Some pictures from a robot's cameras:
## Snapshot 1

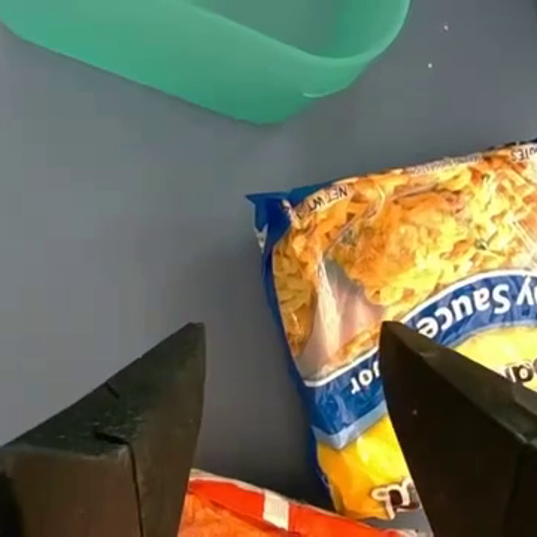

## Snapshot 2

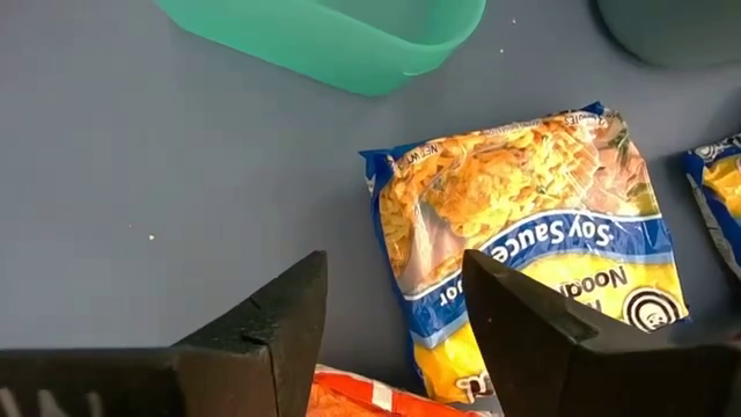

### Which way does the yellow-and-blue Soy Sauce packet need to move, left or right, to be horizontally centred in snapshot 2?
left

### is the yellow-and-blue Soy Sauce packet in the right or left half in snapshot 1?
right

